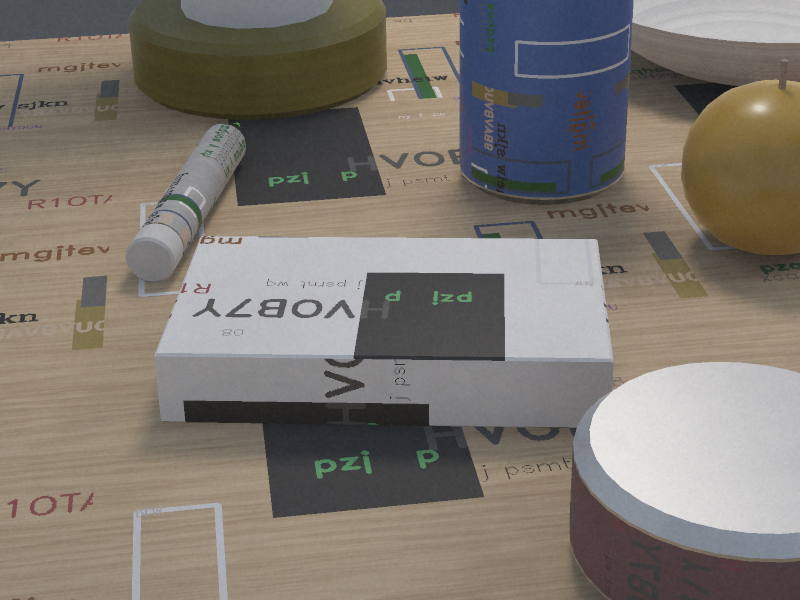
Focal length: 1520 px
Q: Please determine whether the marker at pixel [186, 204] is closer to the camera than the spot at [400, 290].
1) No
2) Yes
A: 1
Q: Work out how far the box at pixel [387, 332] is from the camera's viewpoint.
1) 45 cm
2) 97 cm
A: 1
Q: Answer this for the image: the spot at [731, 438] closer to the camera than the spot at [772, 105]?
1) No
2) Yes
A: 2
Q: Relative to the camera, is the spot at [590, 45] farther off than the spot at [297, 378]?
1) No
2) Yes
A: 2
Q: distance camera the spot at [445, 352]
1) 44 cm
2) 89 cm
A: 1
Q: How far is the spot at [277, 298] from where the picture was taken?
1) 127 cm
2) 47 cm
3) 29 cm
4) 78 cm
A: 2
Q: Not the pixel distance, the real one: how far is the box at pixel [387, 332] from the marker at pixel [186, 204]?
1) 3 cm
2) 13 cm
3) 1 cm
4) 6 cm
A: 2
